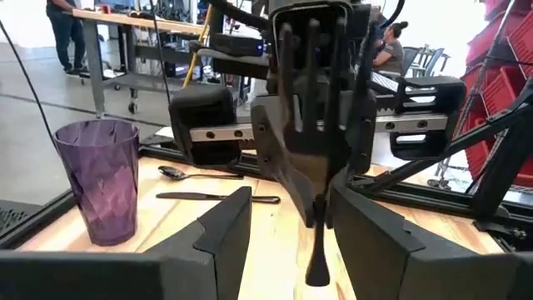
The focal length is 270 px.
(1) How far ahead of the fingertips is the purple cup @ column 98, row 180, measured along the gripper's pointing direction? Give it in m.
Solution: 0.194
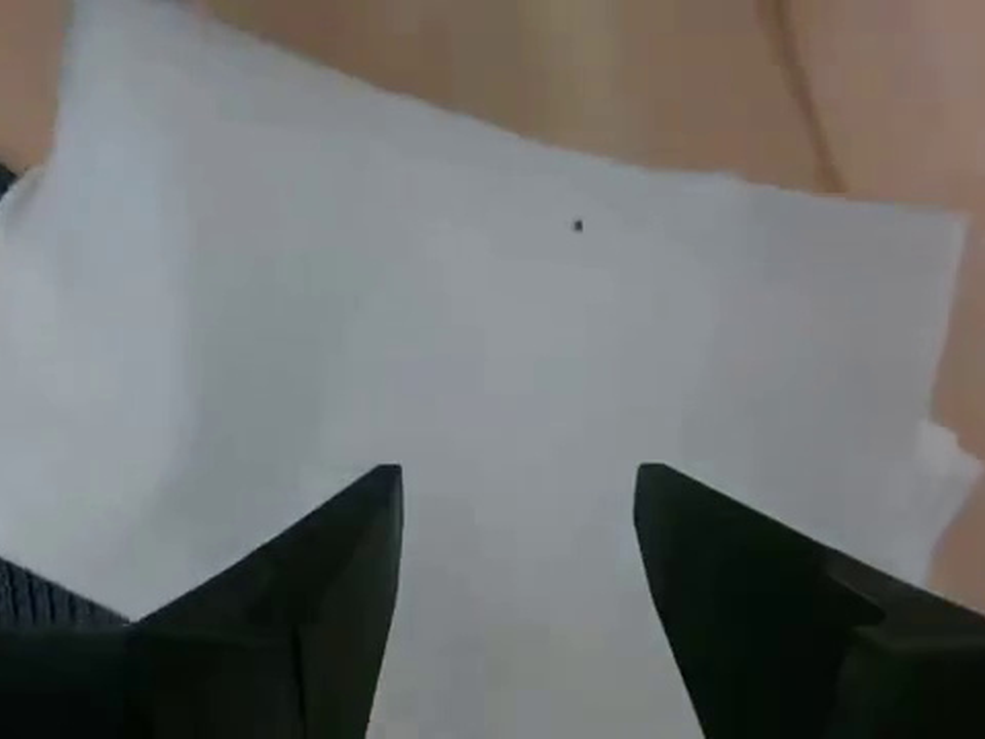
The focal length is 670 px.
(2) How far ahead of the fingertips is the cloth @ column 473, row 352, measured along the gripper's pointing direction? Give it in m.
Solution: 0.062
